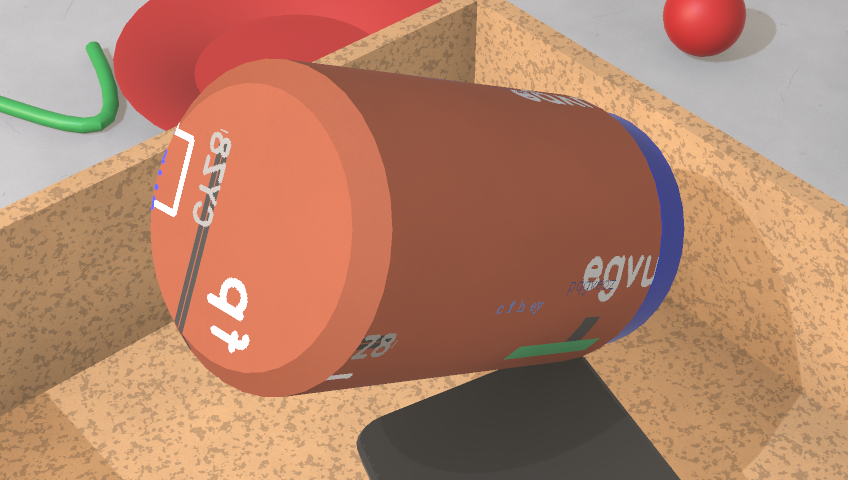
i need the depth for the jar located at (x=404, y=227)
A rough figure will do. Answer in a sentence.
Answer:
I'd say 31 cm.
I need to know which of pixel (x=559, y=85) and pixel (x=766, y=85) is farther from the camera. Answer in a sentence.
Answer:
Pixel (x=766, y=85) is further.
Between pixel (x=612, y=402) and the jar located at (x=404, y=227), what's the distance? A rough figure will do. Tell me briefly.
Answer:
About 12 cm.
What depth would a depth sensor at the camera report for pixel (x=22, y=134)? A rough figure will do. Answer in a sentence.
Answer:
Pixel (x=22, y=134) sits about 58 cm away.
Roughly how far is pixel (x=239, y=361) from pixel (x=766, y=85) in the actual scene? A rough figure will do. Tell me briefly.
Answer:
Estimated: 35 cm.
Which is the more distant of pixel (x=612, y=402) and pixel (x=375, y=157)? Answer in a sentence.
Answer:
The farther one is pixel (x=612, y=402).
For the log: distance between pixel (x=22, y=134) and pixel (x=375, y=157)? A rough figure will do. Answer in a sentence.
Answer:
They're about 31 cm apart.
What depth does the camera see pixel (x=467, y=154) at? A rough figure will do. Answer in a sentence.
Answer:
Pixel (x=467, y=154) sits about 33 cm away.
